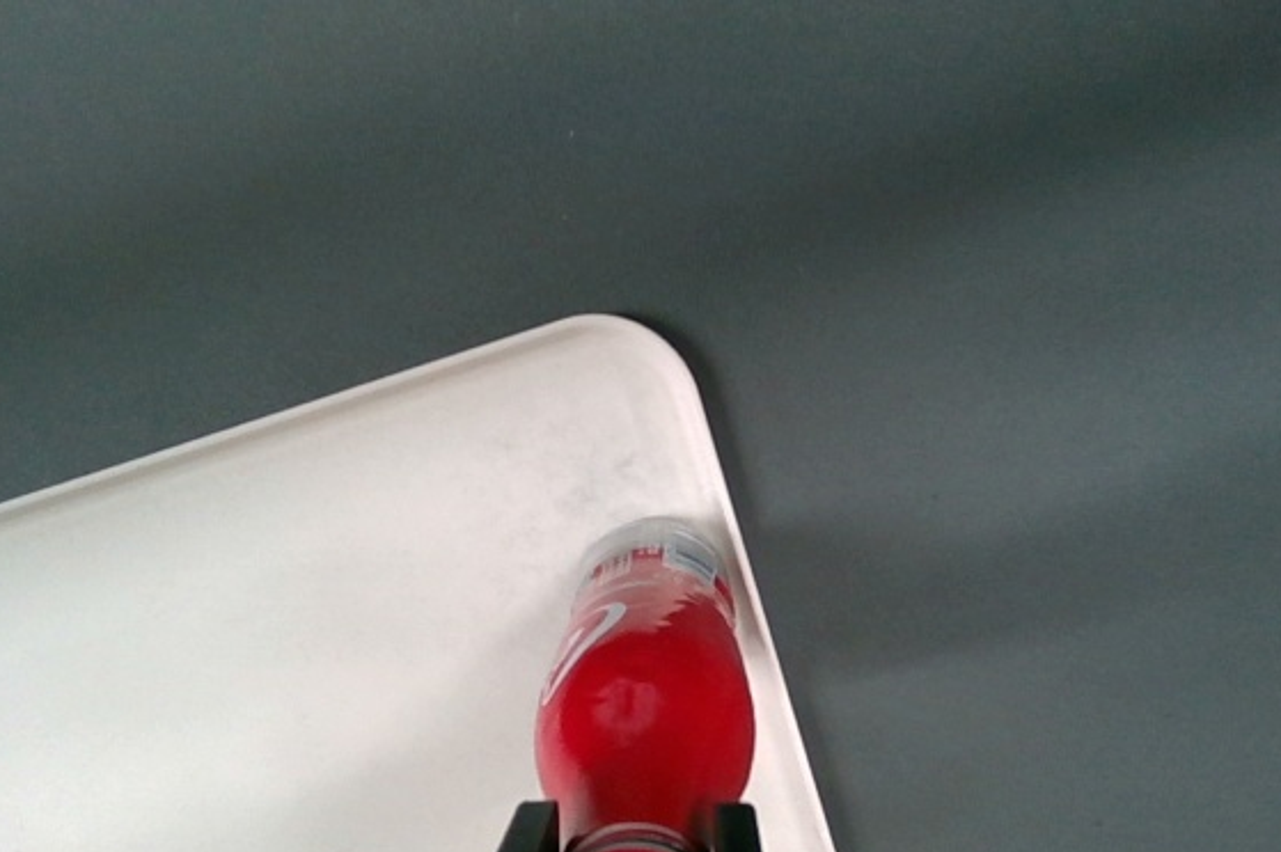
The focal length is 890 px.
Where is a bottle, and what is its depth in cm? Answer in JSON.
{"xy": [642, 711], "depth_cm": 17.8}
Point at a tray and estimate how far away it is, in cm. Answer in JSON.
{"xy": [234, 665], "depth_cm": 31.8}
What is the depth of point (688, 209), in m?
0.280
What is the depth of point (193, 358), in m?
0.294
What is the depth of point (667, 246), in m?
0.282
